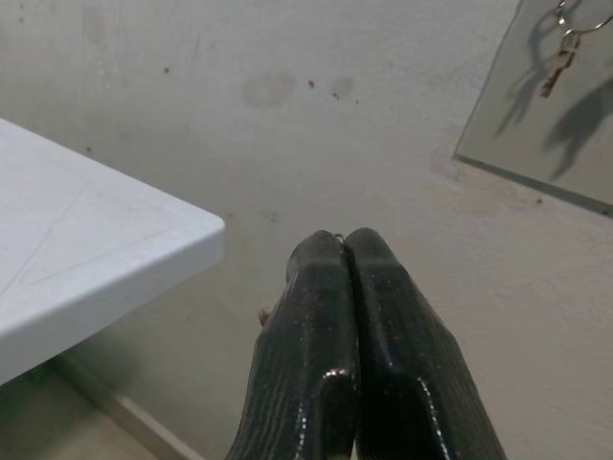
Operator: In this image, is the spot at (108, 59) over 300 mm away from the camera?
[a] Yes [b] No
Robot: [a]
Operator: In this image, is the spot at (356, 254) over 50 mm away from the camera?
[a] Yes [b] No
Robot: [a]
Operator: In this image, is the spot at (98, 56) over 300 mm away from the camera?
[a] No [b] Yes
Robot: [b]
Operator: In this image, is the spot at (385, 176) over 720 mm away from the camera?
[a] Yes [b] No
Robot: [b]
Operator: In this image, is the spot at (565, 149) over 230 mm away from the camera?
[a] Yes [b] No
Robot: [a]
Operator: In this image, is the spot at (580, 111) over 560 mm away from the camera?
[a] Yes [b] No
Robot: [b]
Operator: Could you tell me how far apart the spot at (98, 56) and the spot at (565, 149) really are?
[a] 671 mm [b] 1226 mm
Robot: [a]
